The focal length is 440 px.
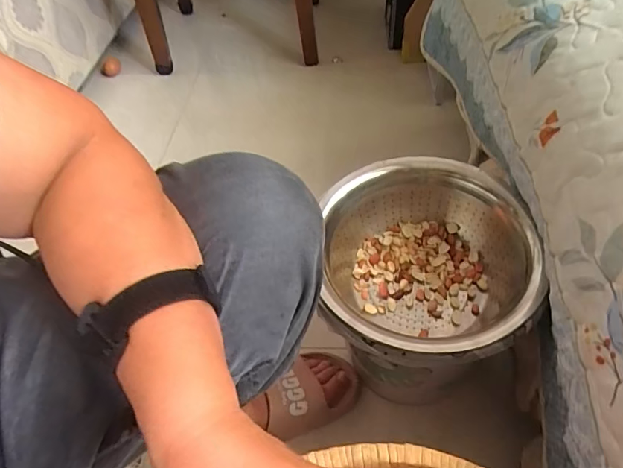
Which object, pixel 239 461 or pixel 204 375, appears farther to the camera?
pixel 204 375

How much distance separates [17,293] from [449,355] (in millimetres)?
355

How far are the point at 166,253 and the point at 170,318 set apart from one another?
43 millimetres

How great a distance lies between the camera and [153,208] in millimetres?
285

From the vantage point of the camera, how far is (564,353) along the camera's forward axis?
14.27 inches

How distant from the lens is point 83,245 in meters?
0.258

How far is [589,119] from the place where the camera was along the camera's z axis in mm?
364

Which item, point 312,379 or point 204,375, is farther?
point 312,379

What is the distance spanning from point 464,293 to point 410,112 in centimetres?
72.7

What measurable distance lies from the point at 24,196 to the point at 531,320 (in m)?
0.412

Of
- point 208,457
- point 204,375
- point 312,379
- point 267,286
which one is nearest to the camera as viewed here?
point 208,457

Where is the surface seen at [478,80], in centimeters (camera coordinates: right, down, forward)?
(23.8, -21.7, 60.2)

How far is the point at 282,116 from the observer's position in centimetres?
136.5

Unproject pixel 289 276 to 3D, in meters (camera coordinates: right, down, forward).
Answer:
(-0.015, 0.032, 0.331)

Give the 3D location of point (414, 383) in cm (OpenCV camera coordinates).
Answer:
(12.7, 18.3, 52.8)

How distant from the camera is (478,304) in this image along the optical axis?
51.1 cm

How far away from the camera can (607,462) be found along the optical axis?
0.285 m

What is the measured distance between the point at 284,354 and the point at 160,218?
7.08 inches

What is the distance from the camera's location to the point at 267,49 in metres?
1.369

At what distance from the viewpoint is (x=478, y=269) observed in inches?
20.98

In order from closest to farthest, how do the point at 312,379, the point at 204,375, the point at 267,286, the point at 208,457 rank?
1. the point at 208,457
2. the point at 204,375
3. the point at 267,286
4. the point at 312,379

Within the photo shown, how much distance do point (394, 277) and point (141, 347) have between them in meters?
0.365

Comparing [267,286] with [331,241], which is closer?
[267,286]
